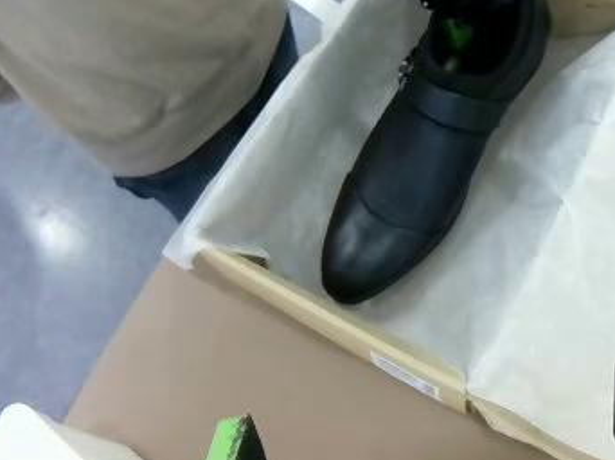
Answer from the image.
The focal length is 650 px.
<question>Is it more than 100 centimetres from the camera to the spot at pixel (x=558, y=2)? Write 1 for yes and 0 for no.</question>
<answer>0</answer>
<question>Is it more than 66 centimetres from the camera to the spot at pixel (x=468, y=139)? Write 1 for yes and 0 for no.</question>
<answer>0</answer>
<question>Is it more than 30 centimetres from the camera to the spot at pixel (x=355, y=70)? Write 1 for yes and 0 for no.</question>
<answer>1</answer>
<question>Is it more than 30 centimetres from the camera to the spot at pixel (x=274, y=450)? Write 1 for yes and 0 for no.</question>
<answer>1</answer>
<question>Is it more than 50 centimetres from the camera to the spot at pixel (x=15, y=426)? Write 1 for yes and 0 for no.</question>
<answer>0</answer>
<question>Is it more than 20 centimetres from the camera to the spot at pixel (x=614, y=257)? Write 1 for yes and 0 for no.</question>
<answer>1</answer>
